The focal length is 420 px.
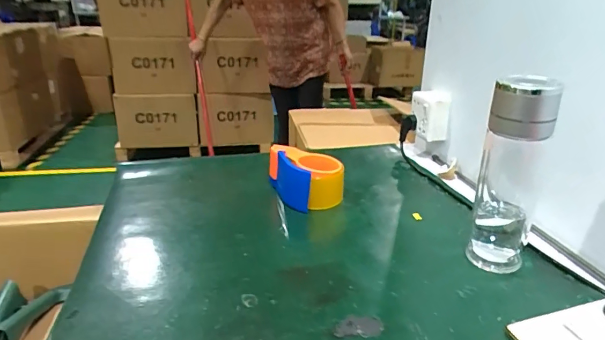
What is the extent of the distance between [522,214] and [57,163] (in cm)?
264.2

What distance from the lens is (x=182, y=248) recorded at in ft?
1.950

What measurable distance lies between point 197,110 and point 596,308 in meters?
2.287

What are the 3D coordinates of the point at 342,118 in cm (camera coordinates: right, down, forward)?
(11.8, -15.1, 123.1)

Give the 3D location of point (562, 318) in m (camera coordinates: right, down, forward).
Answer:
(0.274, 0.157, 0.441)

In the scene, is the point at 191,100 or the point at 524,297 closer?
the point at 524,297

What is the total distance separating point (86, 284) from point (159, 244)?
114 millimetres

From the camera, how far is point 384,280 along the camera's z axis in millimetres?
522

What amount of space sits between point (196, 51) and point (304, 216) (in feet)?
5.188

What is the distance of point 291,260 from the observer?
57.7 centimetres

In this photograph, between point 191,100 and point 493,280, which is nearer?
point 493,280

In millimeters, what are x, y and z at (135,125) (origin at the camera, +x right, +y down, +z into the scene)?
(-1009, -271, 2535)

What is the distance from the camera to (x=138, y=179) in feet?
2.530

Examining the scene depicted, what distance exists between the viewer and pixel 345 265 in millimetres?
562

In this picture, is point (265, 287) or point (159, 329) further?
point (265, 287)

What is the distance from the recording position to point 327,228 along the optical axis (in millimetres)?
660

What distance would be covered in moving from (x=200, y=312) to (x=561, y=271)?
1.464 ft

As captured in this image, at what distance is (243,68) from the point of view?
2.504 meters

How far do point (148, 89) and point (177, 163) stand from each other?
171.0cm

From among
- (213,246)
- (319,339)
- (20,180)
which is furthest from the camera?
(20,180)

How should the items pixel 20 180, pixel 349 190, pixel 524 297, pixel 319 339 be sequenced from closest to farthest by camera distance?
pixel 319 339
pixel 524 297
pixel 349 190
pixel 20 180

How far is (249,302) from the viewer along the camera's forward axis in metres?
0.487

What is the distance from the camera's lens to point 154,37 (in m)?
2.284
